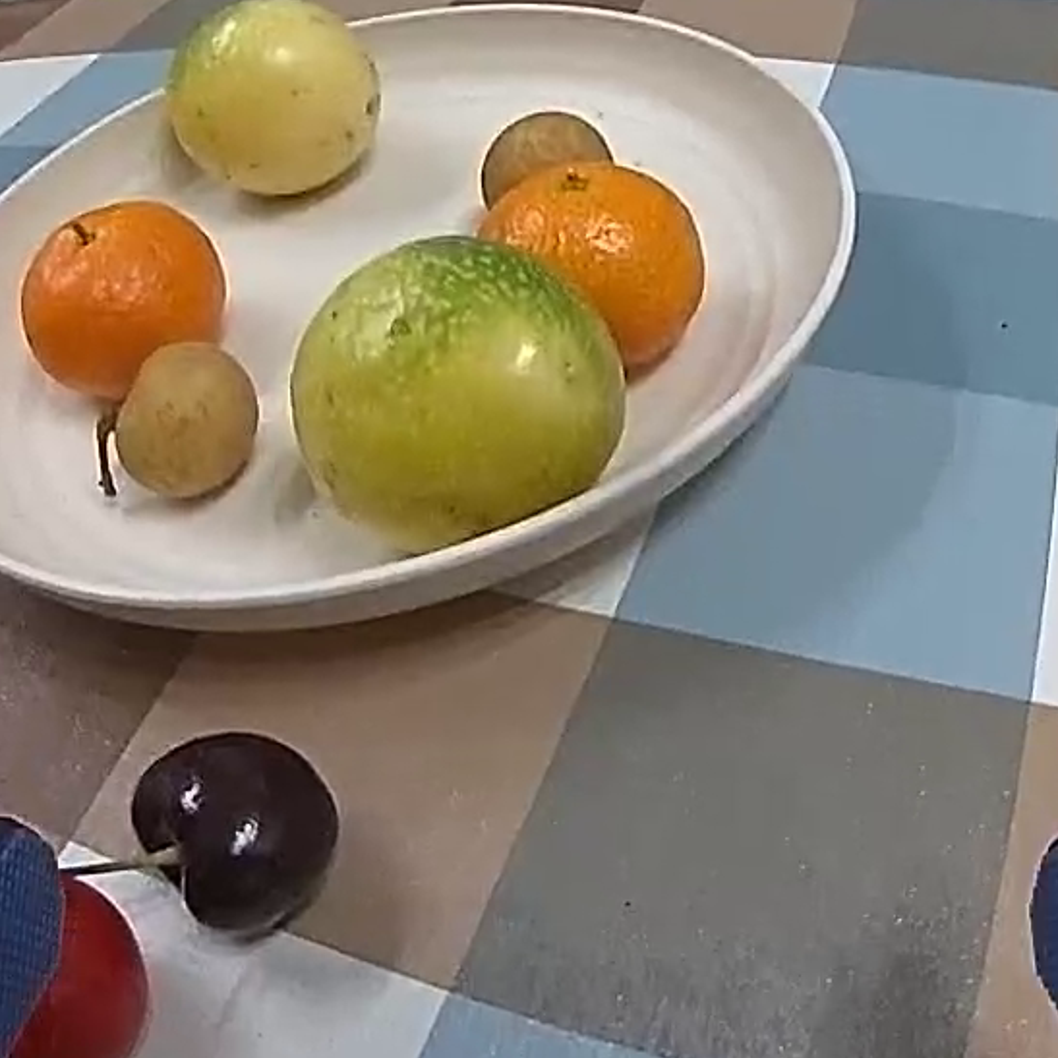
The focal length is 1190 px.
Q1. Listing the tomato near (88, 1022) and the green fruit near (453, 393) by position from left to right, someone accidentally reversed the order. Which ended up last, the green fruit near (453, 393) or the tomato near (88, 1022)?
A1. the tomato

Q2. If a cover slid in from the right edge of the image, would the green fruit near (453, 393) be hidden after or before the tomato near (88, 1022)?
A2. before

